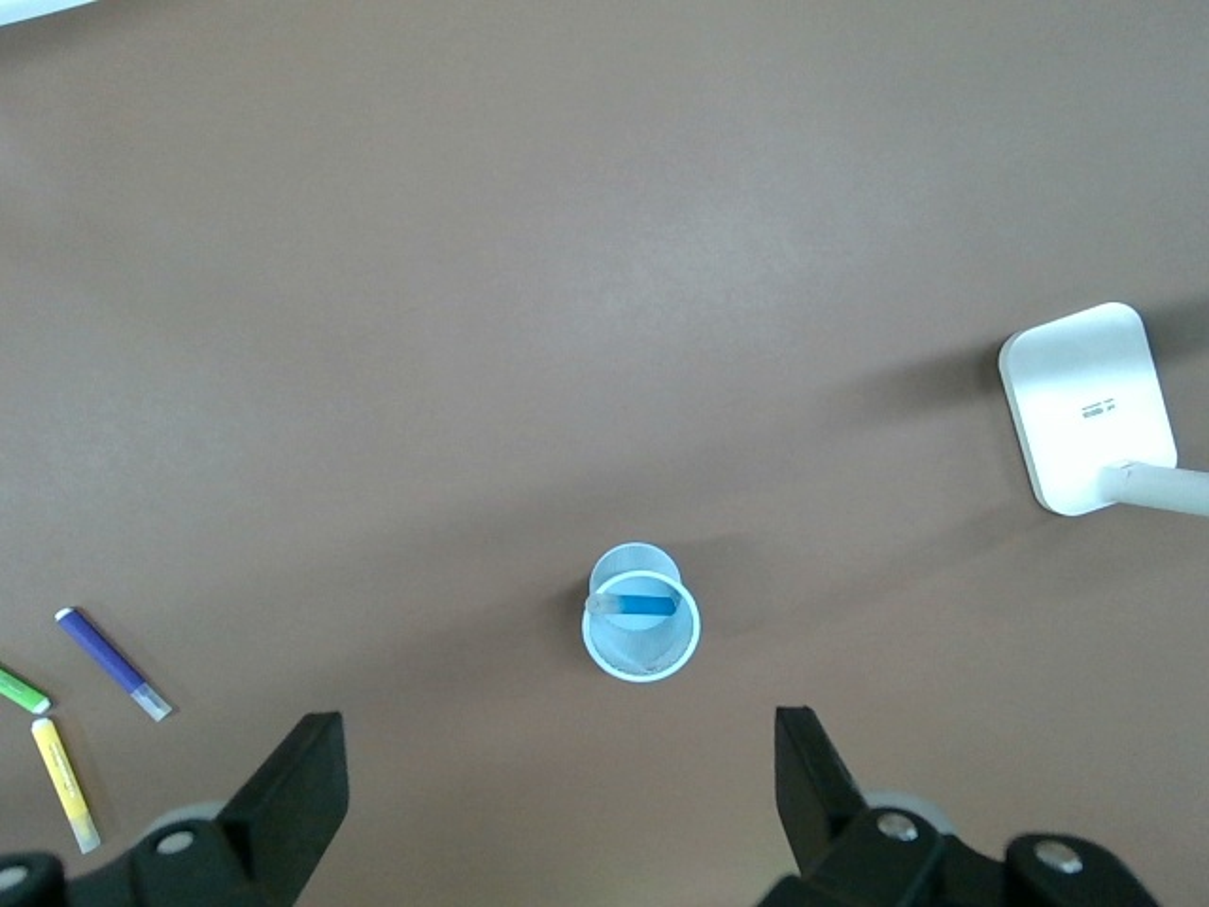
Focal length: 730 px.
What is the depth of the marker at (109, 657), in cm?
65.1
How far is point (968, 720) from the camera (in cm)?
67.5
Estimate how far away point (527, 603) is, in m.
0.663
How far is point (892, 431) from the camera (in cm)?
64.4
